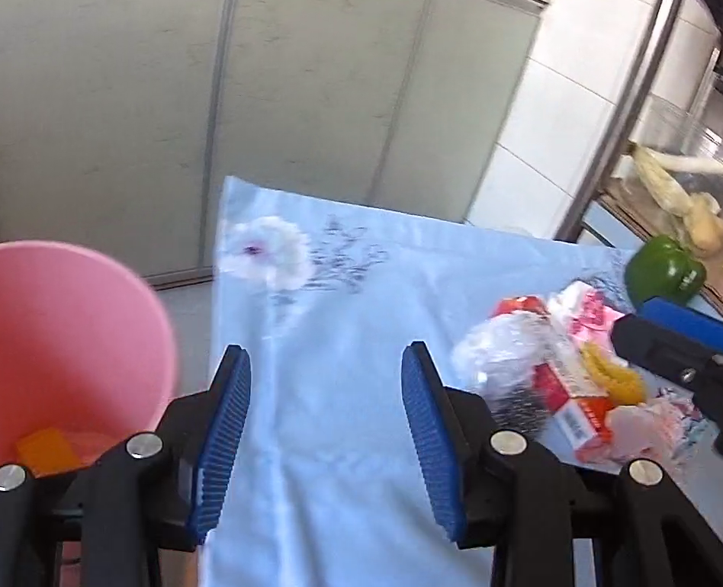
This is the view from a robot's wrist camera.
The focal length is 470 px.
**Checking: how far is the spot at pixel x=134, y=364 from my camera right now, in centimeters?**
32.2 cm.

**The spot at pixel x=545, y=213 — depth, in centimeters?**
112.6 cm.

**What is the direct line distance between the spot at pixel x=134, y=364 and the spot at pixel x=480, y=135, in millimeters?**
1036 mm.

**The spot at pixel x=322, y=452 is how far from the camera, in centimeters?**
25.6 cm.

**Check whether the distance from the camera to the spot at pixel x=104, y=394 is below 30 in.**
Yes.

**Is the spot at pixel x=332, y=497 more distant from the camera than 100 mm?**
Yes.

